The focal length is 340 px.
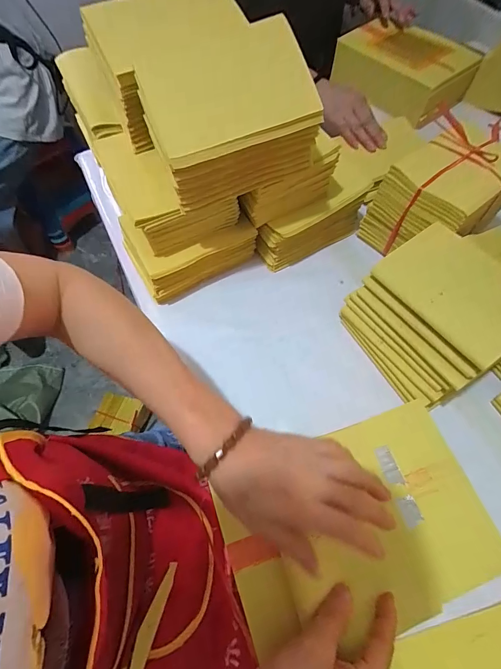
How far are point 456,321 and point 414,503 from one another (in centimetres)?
18.9

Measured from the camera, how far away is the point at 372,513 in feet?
0.849

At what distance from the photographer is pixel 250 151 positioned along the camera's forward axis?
0.345 m

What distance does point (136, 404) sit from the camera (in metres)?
1.184

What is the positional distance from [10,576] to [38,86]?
139.0cm

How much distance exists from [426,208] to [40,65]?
50.05 inches

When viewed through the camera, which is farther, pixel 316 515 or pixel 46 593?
pixel 316 515

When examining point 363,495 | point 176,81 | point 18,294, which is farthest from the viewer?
point 176,81

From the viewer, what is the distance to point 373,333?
1.409ft

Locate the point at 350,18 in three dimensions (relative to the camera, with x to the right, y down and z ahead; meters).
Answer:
(0.248, -0.784, 0.847)

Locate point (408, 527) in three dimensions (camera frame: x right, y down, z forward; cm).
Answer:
(14.1, 17.2, 30.3)

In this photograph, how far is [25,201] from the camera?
141.4 cm

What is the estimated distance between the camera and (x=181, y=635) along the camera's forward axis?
1.245 feet

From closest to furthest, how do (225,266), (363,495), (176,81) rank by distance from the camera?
(363,495), (225,266), (176,81)

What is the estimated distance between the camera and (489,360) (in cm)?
33.1

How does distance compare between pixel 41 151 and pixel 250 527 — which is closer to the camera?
pixel 250 527

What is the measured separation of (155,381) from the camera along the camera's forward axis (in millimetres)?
280

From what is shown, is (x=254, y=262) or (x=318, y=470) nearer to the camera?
(x=318, y=470)

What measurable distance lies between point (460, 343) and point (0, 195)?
1.654 metres

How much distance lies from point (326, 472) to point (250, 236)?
326mm

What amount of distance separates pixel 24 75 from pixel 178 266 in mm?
1090

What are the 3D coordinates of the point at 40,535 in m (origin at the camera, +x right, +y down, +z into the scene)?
(-0.122, 0.116, 0.198)

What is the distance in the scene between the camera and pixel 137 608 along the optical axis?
0.384 m
